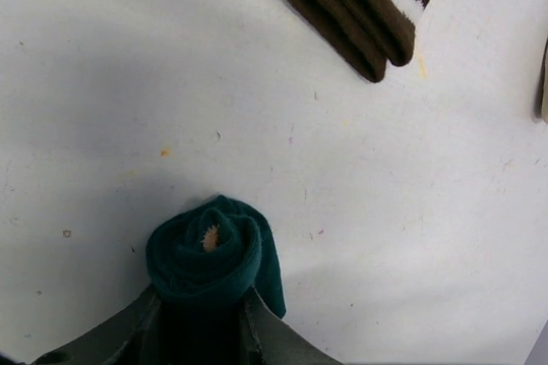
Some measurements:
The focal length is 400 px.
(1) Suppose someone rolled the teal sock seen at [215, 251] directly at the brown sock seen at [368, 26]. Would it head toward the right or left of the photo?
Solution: Right.
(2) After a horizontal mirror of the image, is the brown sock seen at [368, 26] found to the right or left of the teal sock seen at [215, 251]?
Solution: Left.
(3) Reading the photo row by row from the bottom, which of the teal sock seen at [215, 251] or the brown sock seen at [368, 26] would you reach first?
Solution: The teal sock.
